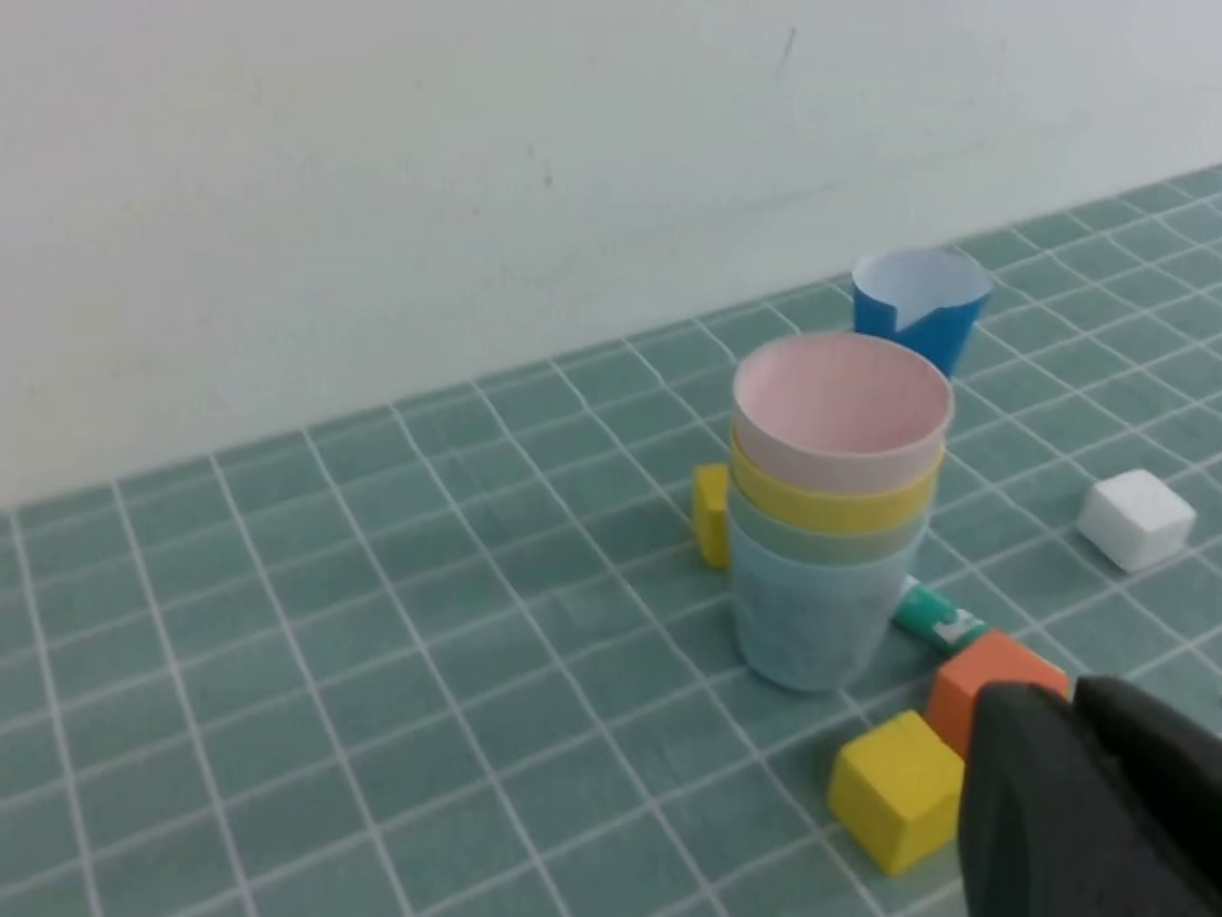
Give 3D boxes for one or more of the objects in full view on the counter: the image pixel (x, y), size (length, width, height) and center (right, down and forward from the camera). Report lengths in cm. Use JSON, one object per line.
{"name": "light blue cup", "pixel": [802, 627], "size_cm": [6.8, 2.1, 8.2], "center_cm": [7.8, 6.8, 45.5]}

